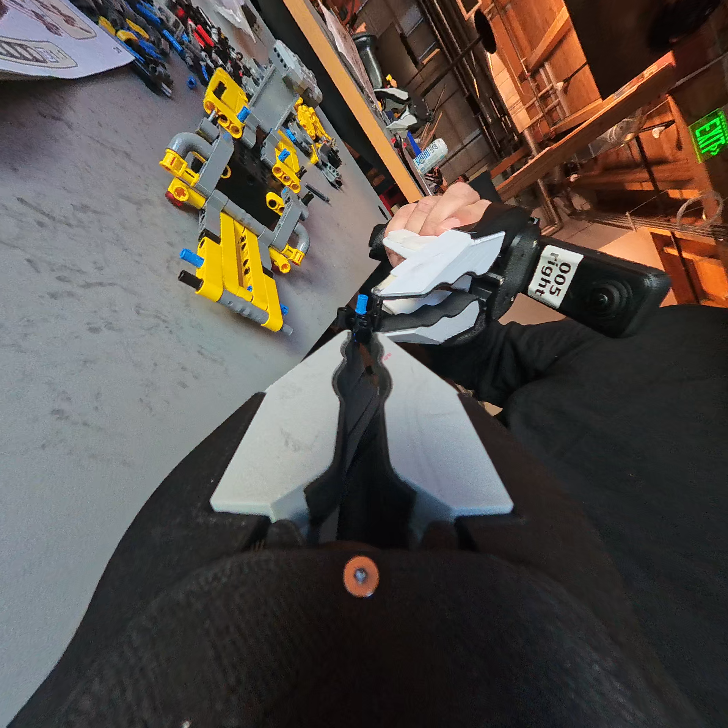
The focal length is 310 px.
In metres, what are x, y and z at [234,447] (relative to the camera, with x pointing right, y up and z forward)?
(-0.032, -0.021, 0.077)

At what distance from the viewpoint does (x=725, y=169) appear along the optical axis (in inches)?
113.25

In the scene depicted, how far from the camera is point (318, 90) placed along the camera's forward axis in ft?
1.71

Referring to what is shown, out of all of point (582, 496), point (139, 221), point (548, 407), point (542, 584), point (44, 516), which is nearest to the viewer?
point (542, 584)

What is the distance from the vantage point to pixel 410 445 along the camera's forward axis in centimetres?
7.8

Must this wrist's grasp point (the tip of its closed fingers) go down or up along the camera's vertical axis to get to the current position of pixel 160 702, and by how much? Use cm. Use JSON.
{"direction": "down", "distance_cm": 5.7}

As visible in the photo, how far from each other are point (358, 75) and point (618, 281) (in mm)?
785

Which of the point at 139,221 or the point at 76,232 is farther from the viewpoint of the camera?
the point at 139,221

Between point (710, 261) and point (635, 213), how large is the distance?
1.16m

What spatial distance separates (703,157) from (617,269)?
454.6 centimetres

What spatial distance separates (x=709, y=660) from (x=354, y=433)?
0.869 ft

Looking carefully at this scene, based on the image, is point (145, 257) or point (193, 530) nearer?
point (193, 530)

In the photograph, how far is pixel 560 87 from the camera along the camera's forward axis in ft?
15.30

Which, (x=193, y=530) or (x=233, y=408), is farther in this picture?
(x=233, y=408)

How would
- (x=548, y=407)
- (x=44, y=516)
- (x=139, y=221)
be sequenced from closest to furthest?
(x=44, y=516), (x=139, y=221), (x=548, y=407)

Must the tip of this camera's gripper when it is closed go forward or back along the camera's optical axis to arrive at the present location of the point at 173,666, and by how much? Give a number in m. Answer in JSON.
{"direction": "back", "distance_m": 0.111}

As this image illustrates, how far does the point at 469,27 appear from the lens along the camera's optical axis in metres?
4.13

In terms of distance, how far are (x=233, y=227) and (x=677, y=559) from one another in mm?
308

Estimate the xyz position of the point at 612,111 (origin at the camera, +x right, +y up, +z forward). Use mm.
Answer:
(2382, 2418, 2922)

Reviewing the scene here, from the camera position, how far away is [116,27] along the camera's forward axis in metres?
0.19

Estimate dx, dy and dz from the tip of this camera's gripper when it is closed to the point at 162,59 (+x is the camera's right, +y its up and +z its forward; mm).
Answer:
(-145, 205, 68)

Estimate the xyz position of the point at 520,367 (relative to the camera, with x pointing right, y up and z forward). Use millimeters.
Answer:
(208, -4, 407)

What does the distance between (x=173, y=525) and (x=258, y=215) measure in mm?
210

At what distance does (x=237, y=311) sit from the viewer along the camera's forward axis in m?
0.14

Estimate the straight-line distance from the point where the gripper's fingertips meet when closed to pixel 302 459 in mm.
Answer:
88

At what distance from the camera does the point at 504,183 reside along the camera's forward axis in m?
3.72

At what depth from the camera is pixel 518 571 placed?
5.3 centimetres
